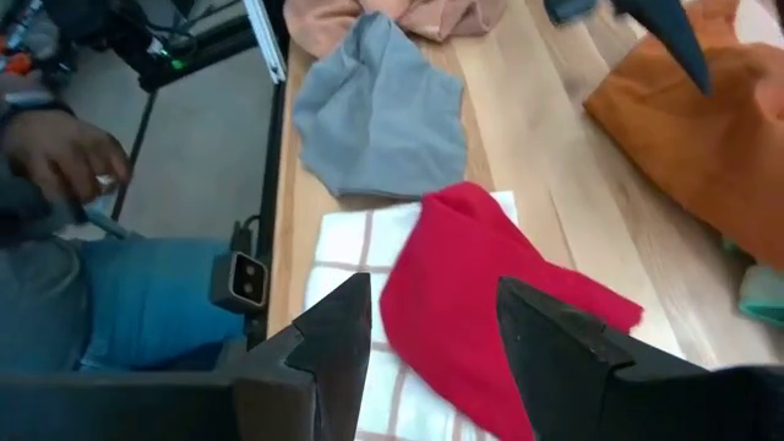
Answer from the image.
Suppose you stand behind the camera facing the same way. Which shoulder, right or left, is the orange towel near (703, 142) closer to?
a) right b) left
a
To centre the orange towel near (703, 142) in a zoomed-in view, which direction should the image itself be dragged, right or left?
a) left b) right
a
